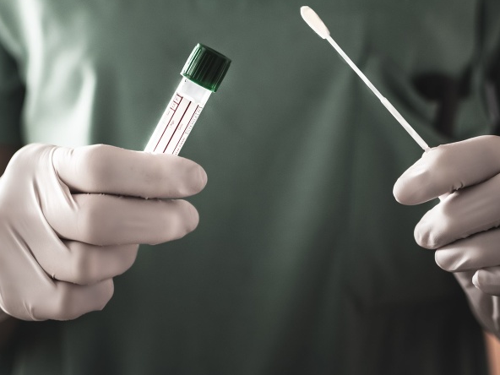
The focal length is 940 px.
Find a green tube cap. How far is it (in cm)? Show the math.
Pixel: (206, 67)
Opposite edges: (187, 61), (225, 73)
Apparent size = √((225 - 187)² + (73 - 61)²) = 40 px
Physical size ≈ 1.9 cm
Depth = focal length × physical size / apparent size = 940 × 1.9 / 40 = 44.6 cm
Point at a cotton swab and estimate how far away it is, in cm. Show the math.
Pixel: (327, 36)
Opposite edges: (301, 8), (426, 149)
Apparent size = √((426 - 301)² + (149 - 8)²) = 188 px
Physical size ≈ 10.0 cm
Depth = focal length × physical size / apparent size = 940 × 10.0 / 188 = 50.0 cm
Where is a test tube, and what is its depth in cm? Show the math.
Pixel: (188, 99)
Opposite edges: (158, 153), (215, 51)
Apparent size = √((215 - 158)² + (153 - 51)²) = 117 px
Physical size ≈ 5.8 cm
Depth = focal length × physical size / apparent size = 940 × 5.8 / 117 = 46.6 cm
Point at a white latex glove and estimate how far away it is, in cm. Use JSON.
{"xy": [61, 230], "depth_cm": 48.9}
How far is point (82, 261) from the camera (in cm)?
48.6
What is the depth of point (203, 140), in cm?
55.4
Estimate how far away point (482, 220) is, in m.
0.47
